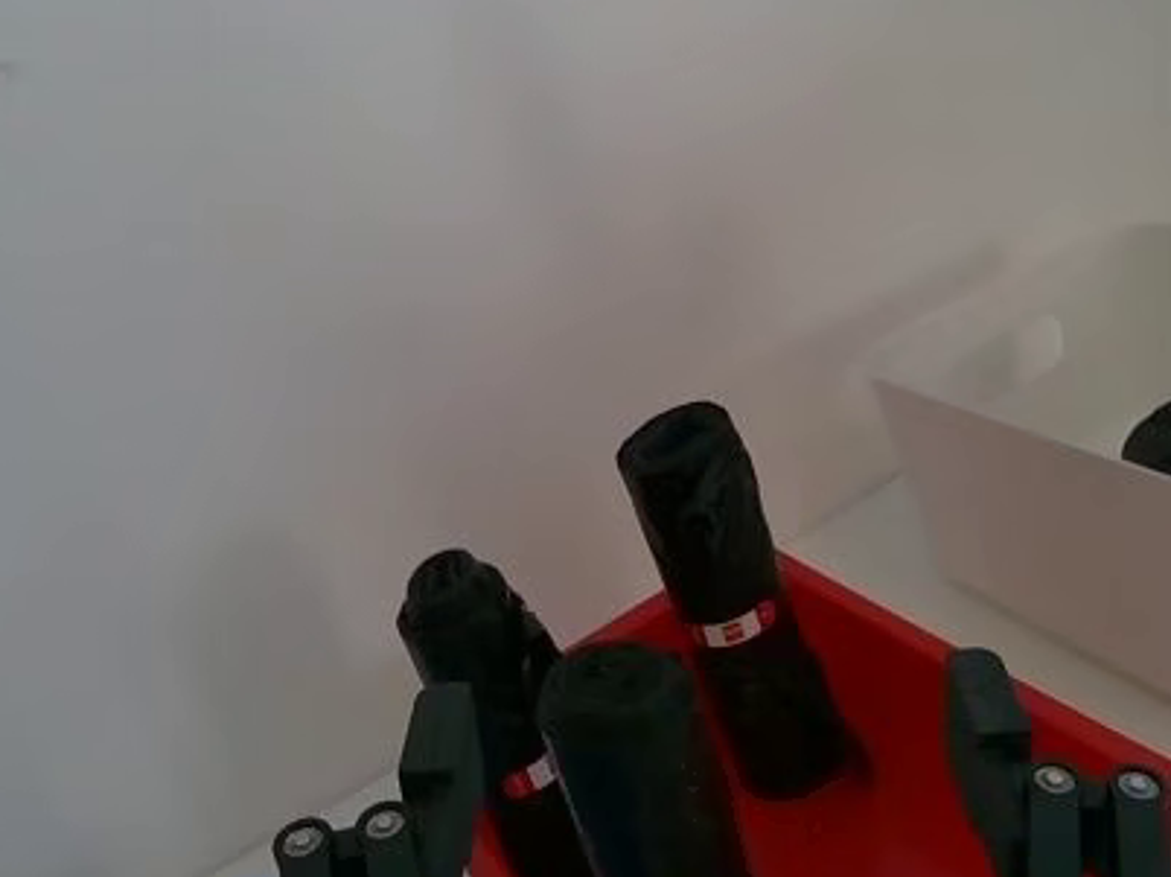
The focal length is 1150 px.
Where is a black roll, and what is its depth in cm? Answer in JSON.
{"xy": [621, 721], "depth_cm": 27.6}
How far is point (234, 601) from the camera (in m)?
0.497
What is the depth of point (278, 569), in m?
0.504
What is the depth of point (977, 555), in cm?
51.6
